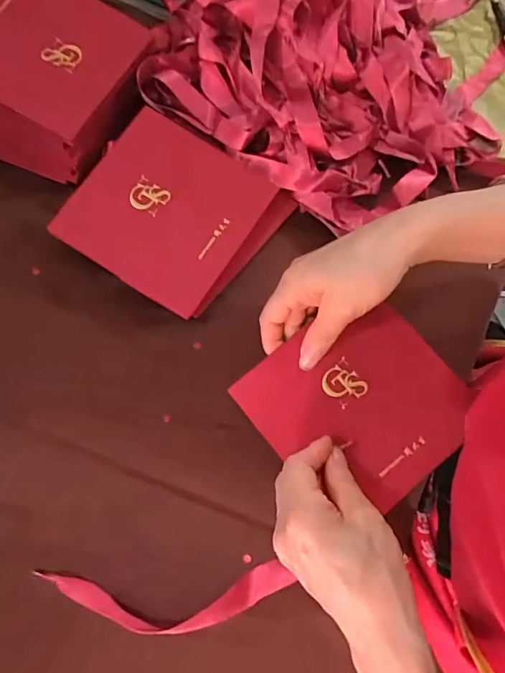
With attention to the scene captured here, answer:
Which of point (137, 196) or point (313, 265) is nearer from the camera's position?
point (313, 265)

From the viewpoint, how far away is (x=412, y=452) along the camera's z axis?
324mm

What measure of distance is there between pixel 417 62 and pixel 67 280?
0.364 meters

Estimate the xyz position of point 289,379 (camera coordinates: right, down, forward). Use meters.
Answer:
(0.027, 0.032, 0.334)

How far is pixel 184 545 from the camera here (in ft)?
1.060

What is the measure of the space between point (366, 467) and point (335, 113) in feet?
1.001

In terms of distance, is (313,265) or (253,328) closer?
(313,265)

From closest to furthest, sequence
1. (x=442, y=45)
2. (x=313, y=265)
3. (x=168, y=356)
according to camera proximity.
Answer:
(x=313, y=265) < (x=168, y=356) < (x=442, y=45)

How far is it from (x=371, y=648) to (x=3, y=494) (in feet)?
0.910

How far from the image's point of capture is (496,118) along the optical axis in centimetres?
43.1

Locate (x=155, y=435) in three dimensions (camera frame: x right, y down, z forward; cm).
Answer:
(-7.6, 7.7, 35.0)

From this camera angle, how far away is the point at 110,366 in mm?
360

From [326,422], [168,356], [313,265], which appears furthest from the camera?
[168,356]

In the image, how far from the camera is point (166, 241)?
36.8cm

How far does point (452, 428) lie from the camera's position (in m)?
0.320

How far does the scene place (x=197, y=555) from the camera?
1.051 feet

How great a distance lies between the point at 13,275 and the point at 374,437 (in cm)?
32.8

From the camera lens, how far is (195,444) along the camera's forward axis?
350 mm

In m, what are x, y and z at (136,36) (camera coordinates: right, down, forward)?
(-0.109, -0.283, 0.424)

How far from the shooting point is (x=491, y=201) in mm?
288

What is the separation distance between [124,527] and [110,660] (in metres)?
0.081

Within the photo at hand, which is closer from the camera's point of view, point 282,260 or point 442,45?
point 282,260
